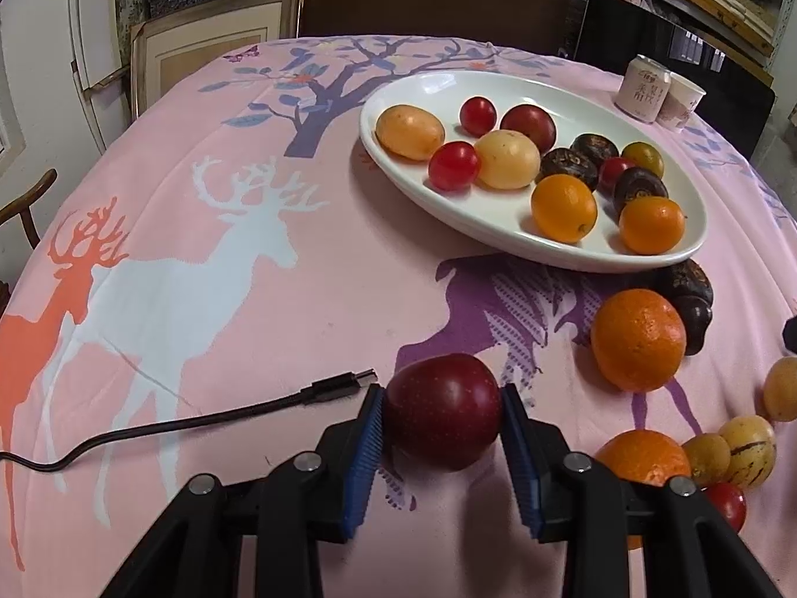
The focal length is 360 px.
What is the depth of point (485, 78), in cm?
28.8
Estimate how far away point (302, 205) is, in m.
0.193
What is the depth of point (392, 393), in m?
0.109
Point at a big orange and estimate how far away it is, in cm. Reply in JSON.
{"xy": [639, 334], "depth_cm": 12.8}
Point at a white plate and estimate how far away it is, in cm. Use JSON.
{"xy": [505, 210], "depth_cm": 20.3}
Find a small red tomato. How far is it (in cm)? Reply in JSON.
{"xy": [453, 165], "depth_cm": 18.7}
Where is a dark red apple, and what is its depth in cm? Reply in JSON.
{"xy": [441, 416], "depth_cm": 10.0}
